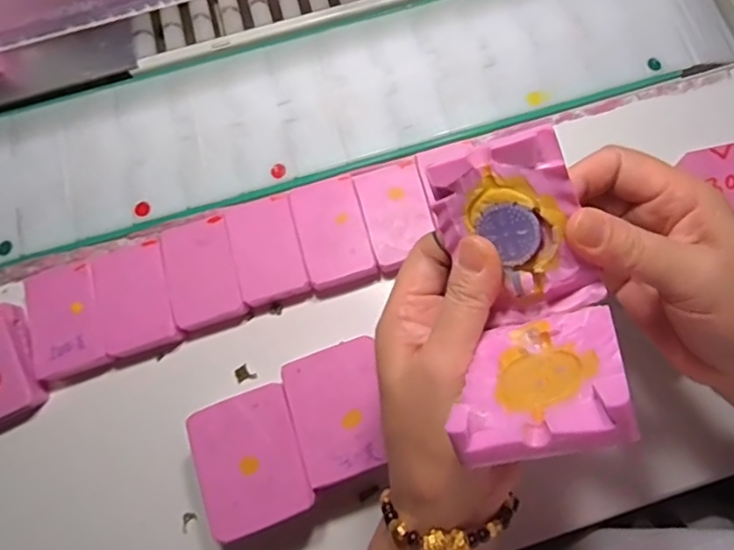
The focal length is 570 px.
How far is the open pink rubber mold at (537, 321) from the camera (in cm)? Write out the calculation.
Edges: (481, 146), (550, 456)
Physical span ≈ 12.2 cm
Span in pixels = sqrt((550 - 481)^2 + (456 - 146)^2) = 318 px
Depth = focal length * physical span / span in pixels = 570 * 12.2 / 318 = 21.9 cm
